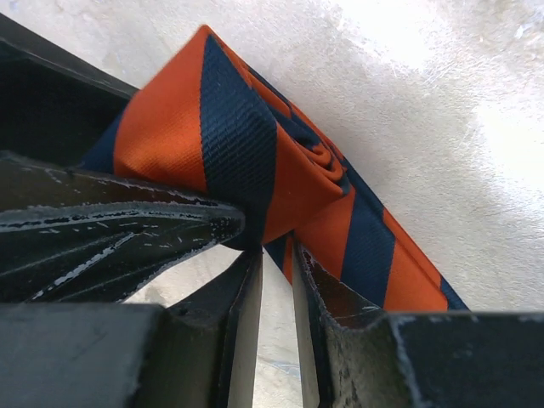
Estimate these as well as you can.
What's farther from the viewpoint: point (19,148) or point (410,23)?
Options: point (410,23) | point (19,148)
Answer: point (410,23)
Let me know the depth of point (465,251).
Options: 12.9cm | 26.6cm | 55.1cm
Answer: 12.9cm
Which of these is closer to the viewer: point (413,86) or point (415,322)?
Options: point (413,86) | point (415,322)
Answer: point (415,322)
